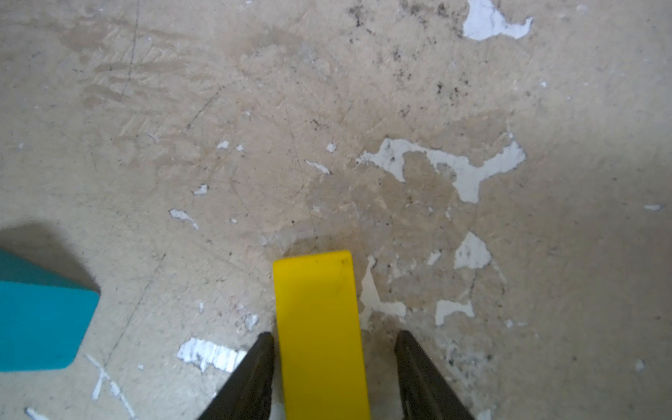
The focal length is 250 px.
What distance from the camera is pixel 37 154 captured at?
105 mm

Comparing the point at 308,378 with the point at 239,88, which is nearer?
the point at 308,378

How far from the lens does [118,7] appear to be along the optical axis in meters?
0.111

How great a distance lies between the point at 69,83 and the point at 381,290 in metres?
0.159

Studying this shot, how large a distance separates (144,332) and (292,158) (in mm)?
88

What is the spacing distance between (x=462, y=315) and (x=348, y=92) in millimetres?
98

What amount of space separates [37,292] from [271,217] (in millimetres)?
81

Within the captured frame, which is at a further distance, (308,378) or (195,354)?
(195,354)

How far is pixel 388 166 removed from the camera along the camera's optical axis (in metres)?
0.106

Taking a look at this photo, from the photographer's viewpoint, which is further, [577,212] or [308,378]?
[577,212]

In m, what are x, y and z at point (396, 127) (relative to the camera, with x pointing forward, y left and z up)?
(0.107, -0.026, 0.033)

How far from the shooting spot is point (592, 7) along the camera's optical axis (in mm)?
113

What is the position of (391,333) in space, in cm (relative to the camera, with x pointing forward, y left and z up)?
(10.0, -2.2, -4.6)

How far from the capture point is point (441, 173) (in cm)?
10.6

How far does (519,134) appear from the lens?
0.108 metres

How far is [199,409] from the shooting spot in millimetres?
97

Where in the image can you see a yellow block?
(319, 323)

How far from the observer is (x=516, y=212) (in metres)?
0.105
